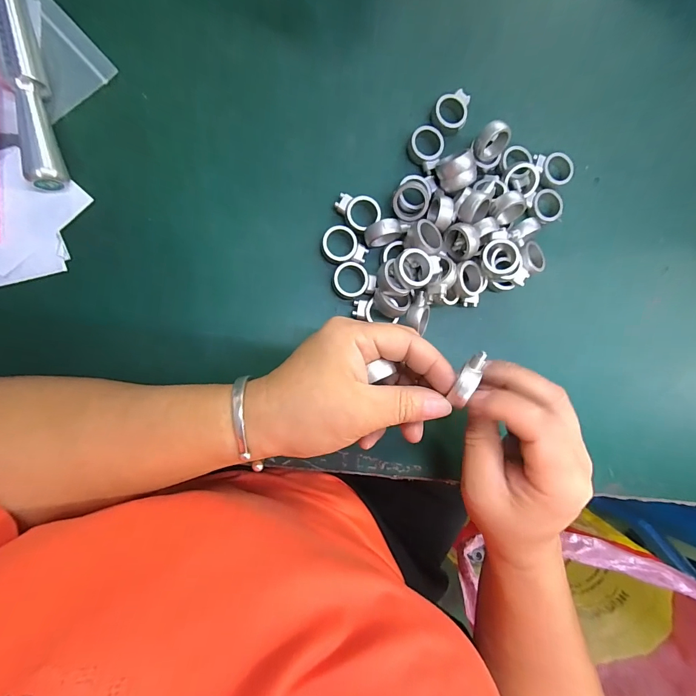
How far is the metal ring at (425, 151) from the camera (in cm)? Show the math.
Opposite edges: (437, 128), (414, 163)
Actual span ≈ 3.2 cm
Span in the image = √((437 − 414)² + (163 − 128)²) = 42 px
Focal length ≈ 360 px
Depth = focal length × actual span ÷ span in the image = 360 × 3.2 ÷ 42 = 27.4 cm
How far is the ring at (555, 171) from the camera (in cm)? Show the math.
Opposite edges: (536, 164), (574, 165)
Actual span ≈ 3.0 cm
Span in the image = √((574 − 536)² + (165 − 164)²) = 38 px
Depth = focal length × actual span ÷ span in the image = 360 × 3.0 ÷ 38 = 28.4 cm
